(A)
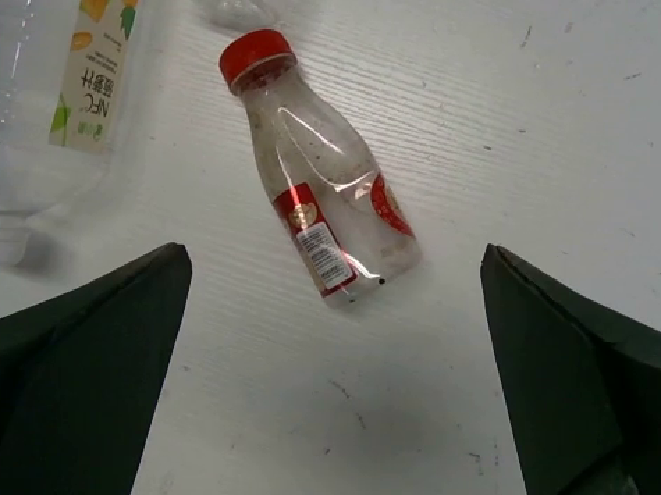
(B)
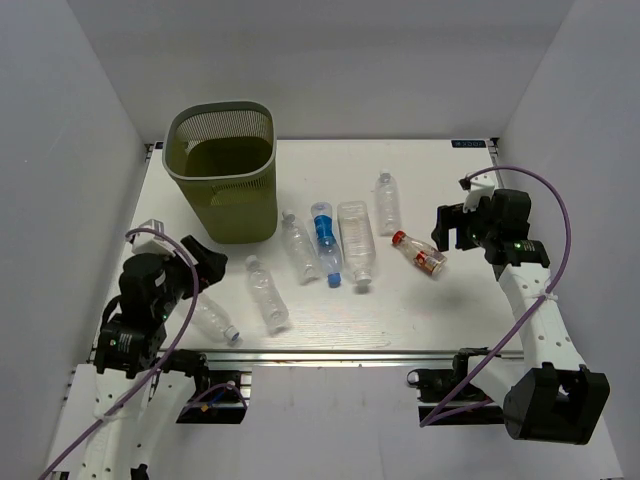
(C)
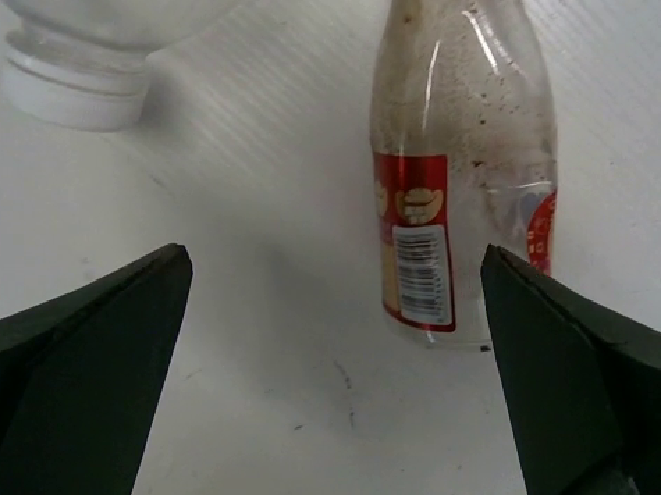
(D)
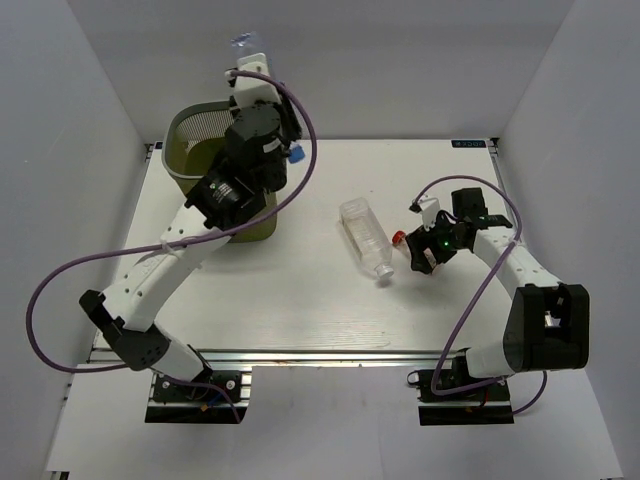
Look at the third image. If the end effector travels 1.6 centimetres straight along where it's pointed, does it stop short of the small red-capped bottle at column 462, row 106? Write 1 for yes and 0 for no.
1
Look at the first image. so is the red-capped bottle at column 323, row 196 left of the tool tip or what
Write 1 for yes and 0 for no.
1
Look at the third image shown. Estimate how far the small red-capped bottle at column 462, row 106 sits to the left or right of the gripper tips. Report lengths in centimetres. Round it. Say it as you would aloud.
Right four centimetres
